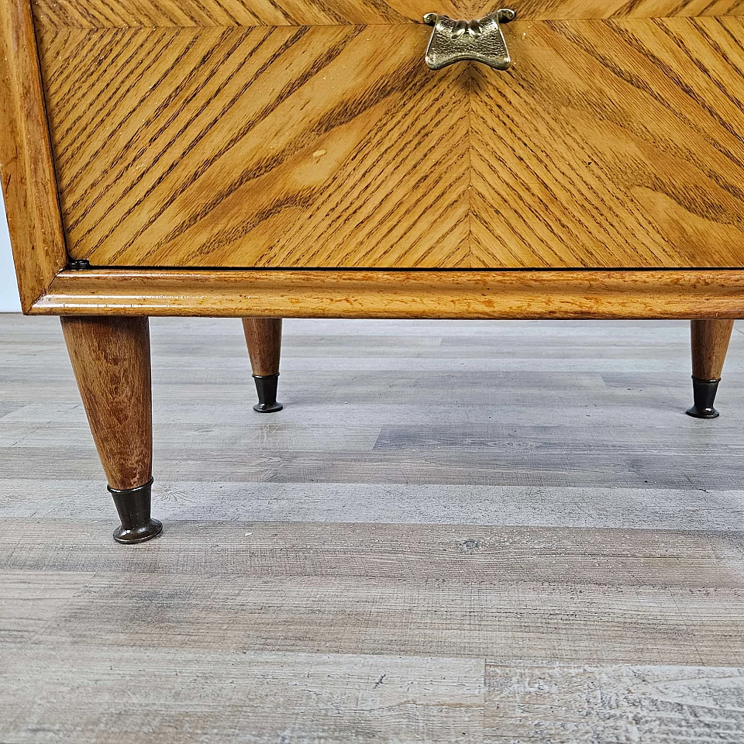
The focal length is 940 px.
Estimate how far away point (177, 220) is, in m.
0.510
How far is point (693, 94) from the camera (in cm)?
47.7
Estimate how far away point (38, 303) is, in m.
0.525
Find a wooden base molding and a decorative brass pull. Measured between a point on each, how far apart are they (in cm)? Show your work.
Wooden base molding: at (496, 297), depth ≈ 51.0 cm
Decorative brass pull: at (469, 39), depth ≈ 46.8 cm
Gap across the image ≈ 12.6 cm
Depth gap = 51.0 - 46.8 = 4.2 cm
Distance = √(gap across the image² + depth gap²) = √(12.6² + 4.2²) = 13.3 cm
